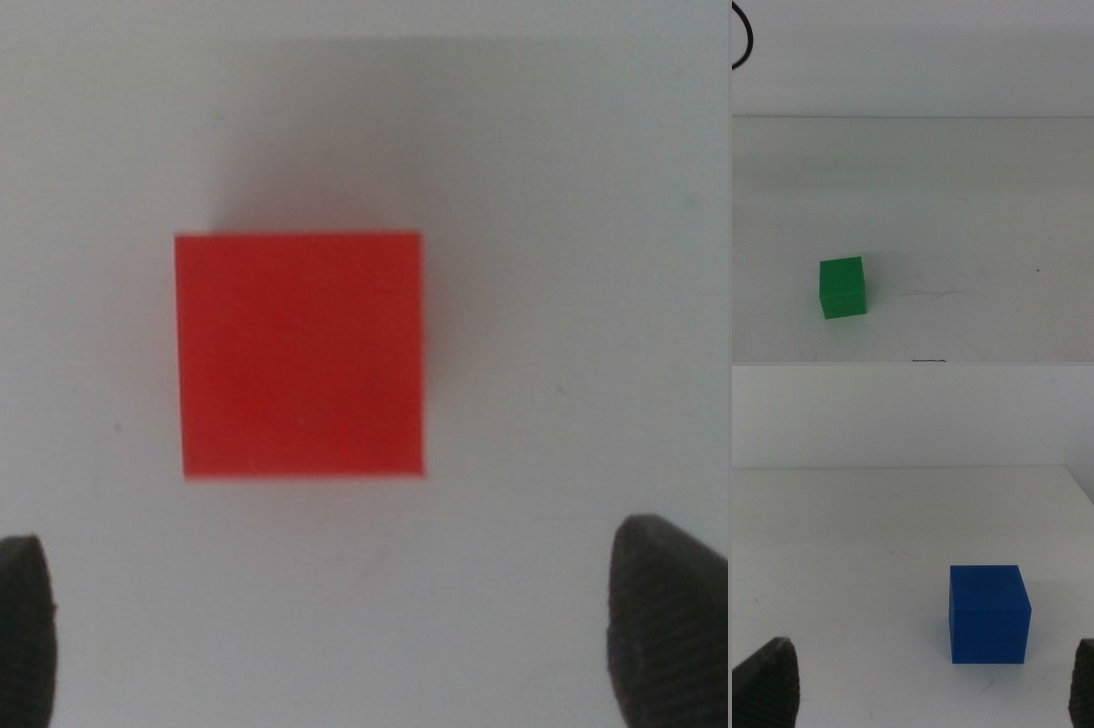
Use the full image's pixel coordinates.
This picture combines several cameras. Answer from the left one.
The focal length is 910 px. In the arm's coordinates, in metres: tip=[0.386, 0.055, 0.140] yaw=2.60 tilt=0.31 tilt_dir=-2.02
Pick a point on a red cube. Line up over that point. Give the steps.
Red cube: at (302, 354)
Going straight down, the gripper lands at: (347, 491)
Gap right in the picture ≈ -0.007 m
Gap up in the picture ≈ 0.027 m
Picture right, in the arm's axes = (cos(yaw), sin(yaw)) = (cos(2.60), sin(2.60)) = (-0.857, 0.516)
Picture up, in the arm's axes = (-sin(yaw), cos(yaw)) = (-0.516, -0.857)
Move = gap right × picture right + gap up × picture up = -0.007 × (-0.857, 0.516) + 0.027 × (-0.516, -0.857) = (-0.008, -0.027) m
Goal = tip + move = (0.386, 0.055) + (-0.008, -0.027) = (0.378, 0.028) m
Length of the move = √((-0.008)² + (-0.027)²) = 0.028 m
Lined up already (within 0.02 m)? 0.028 ≥ 0.02, so no
